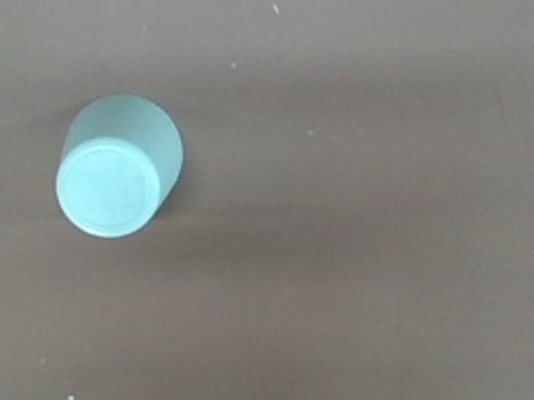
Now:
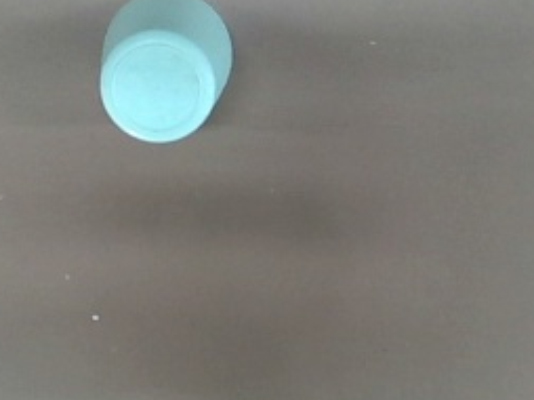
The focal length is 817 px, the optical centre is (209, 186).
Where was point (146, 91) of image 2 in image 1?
[97, 192]
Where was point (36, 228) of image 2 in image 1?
[12, 316]
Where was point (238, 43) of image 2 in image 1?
[187, 136]
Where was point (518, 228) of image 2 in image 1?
[460, 294]
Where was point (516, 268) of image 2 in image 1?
[462, 331]
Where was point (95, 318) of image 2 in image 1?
[71, 398]
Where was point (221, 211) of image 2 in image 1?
[183, 292]
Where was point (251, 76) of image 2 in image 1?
[201, 168]
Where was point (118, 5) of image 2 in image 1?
[76, 110]
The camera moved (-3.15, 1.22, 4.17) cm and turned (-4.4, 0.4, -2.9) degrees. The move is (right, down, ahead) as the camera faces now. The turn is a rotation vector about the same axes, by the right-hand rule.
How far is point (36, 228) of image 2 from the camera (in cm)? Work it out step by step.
Same point in image 1: (12, 316)
Lens distortion: small
With the camera's turn undone = (12, 316) rotated by (4.4, -0.4, 2.9) degrees = (3, 242)
Parallax in x = 3 − 36 = -33 px
Pixels from centre = 3 − 209 = -206 px
Depth = (focal length × move right − pixels from centre × move ahead) / parallax = (817 × (-3.15) − (-206) × 4.17) / (-33) = (-2573.55 − (-859.02)) / (-33) = -1714.53 / (-33) = 52.0 cm
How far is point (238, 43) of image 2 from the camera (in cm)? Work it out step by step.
Same point in image 1: (187, 136)
Lens distortion: small
With the camera's turn undone = (187, 136) rotated by (4.4, -0.4, 2.9) degrees = (185, 71)
Parallax in x = 185 − 238 = -53 px
Pixels from centre = 185 − 209 = -24 px
Depth = (focal length × move right − pixels from centre × move ahead) / parallax = (817 × (-3.15) − (-24) × 4.17) / (-53) = (-2573.55 − (-100.08)) / (-53) = -2473.47 / (-53) = 46.7 cm
